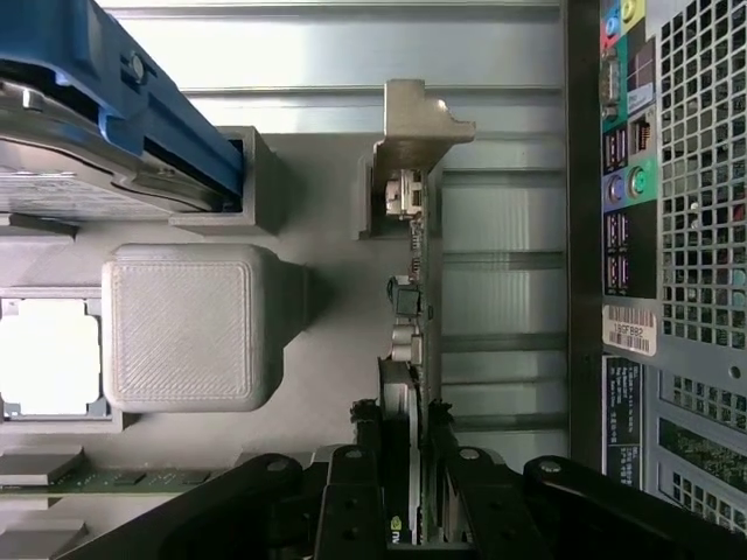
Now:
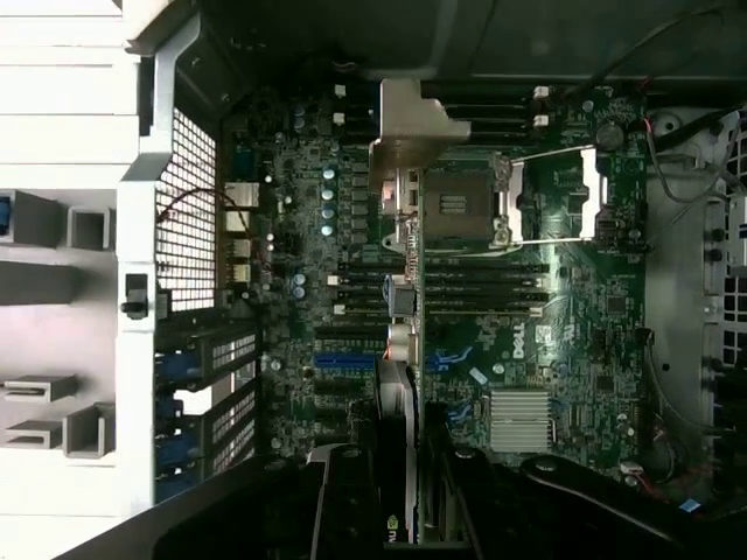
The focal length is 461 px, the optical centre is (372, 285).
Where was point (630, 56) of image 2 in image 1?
out of view
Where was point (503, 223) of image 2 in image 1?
out of view
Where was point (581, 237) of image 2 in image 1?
out of view
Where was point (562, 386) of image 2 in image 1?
out of view
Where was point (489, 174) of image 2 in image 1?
out of view
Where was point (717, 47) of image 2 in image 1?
out of view
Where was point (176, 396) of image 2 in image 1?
out of view
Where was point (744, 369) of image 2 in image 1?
out of view
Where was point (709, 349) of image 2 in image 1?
out of view
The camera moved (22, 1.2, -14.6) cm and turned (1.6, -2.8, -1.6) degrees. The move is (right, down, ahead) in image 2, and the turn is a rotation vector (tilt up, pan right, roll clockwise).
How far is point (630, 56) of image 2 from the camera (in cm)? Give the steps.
Same point in image 1: out of view, so can't triangulate
Depth ≈ 29.8 cm
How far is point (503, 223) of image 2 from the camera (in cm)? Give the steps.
Same point in image 1: out of view, so can't triangulate
Depth ≈ 33.2 cm
